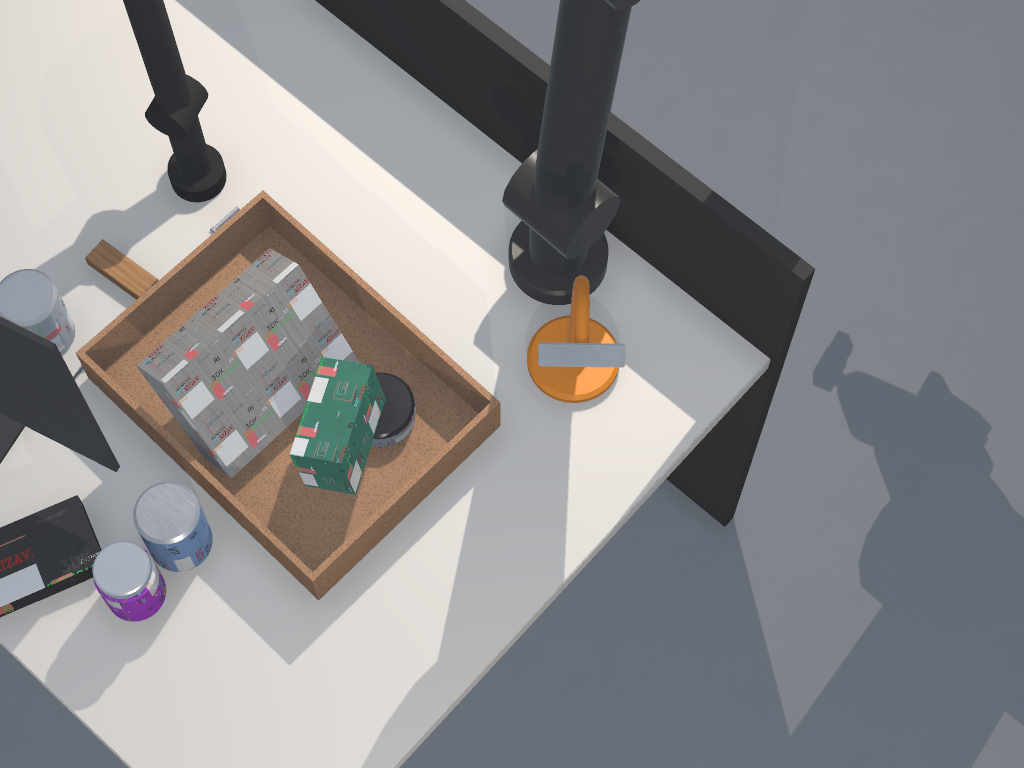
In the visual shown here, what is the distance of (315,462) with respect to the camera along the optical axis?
2.16 m

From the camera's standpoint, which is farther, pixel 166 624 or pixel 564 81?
pixel 166 624

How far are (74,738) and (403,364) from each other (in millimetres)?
852

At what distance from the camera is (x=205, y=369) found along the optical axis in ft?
7.11

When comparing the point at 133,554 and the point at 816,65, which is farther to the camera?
the point at 816,65

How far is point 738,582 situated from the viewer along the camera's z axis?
2.87m

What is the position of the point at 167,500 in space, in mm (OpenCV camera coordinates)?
(-383, 130, 2154)

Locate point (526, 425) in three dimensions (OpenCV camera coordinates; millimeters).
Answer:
(17, 49, 2308)

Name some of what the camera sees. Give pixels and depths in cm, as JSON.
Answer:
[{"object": "block", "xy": [120, 269], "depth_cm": 236.5}, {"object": "can", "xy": [37, 306], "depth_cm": 224.6}]

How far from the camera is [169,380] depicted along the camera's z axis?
214.0 cm

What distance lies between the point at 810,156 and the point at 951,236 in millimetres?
261

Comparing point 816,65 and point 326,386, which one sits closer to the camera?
point 326,386

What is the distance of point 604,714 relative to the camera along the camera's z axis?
279.3 cm

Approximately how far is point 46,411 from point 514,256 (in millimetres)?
602

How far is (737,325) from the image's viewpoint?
233.9cm

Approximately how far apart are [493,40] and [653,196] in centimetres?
25.9

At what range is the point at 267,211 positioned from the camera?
2.37 meters

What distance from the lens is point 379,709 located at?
7.134 feet
